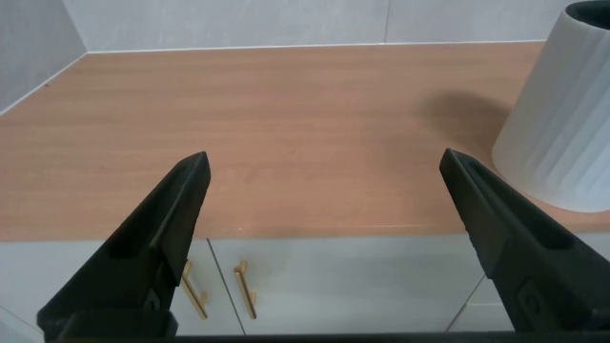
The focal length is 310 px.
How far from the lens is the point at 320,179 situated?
420mm

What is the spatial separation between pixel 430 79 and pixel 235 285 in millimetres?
556

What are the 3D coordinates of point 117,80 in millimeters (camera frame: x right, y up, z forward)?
(-403, 204, 667)

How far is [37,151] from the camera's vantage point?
47.6 centimetres

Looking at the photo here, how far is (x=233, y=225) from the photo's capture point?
0.361 meters

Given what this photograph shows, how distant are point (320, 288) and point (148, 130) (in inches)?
14.95

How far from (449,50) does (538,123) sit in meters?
0.502

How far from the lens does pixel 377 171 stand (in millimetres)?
431

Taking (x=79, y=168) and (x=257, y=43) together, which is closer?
(x=79, y=168)

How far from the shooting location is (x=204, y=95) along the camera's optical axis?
608 millimetres

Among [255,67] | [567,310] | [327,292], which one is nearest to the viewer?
[567,310]

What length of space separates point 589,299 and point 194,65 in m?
0.785

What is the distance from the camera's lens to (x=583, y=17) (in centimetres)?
33.2

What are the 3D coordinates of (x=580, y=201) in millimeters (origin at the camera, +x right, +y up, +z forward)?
(330, -32, 365)

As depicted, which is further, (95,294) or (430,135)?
(430,135)

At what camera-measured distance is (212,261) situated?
0.403 meters

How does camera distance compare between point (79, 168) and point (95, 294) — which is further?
point (79, 168)

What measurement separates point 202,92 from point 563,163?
1.916 feet

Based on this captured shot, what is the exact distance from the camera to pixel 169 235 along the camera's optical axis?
90 millimetres

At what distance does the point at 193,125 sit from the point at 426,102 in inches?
16.65

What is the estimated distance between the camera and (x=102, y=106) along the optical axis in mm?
581

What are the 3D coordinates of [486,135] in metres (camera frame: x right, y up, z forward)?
(0.293, 0.063, 0.495)

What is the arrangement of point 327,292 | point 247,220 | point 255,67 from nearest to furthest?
point 247,220, point 327,292, point 255,67
